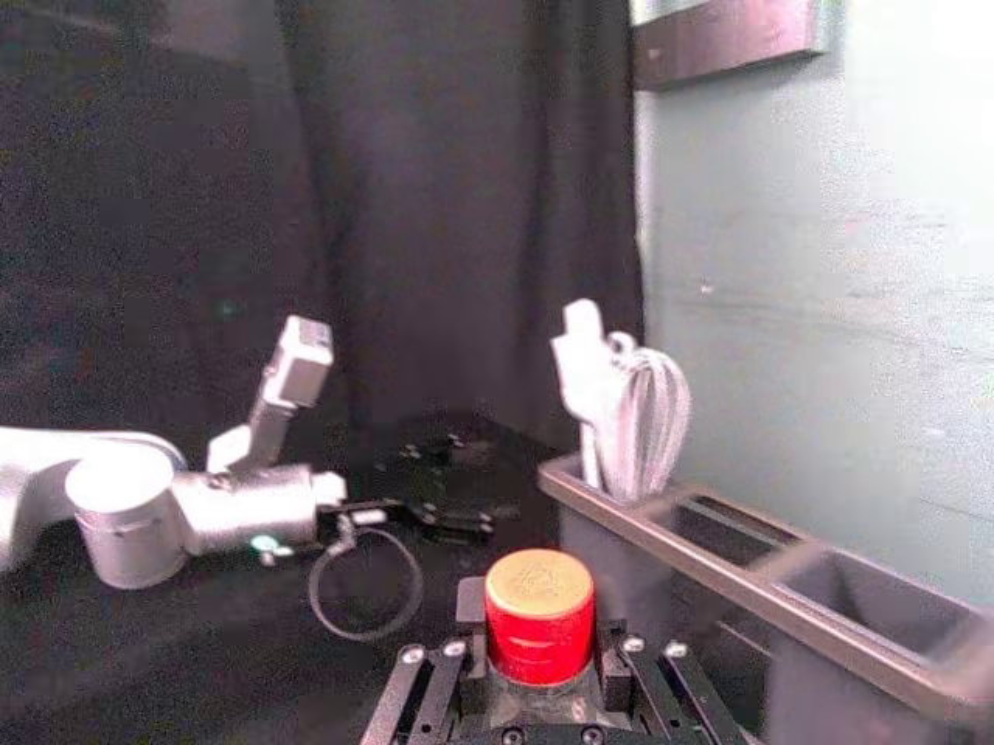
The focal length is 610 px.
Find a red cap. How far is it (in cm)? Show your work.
Position in the image: (539, 606)
Edge pixels: (539, 550), (539, 683)
Span in the image = 683 - 550 = 133 px
Actual span ≈ 2.9 cm
Depth = focal length · actual span / span in the image = 610 · 2.9 / 133 = 13.3 cm
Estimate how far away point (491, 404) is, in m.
1.01
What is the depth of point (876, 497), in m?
0.78
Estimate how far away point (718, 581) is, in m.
0.28
